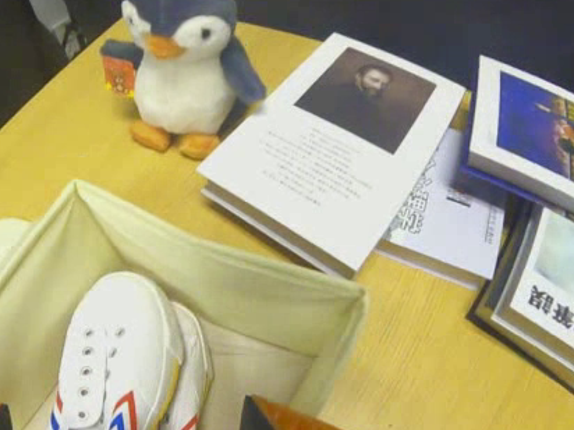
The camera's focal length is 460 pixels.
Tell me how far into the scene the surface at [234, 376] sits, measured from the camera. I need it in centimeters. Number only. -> 36
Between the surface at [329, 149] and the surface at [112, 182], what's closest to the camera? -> surface at [329, 149]
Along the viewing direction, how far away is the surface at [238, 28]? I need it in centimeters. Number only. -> 66
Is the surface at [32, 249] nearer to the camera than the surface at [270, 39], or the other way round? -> surface at [32, 249]
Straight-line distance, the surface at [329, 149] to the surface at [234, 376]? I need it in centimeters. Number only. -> 24
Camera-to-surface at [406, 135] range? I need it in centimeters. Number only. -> 43
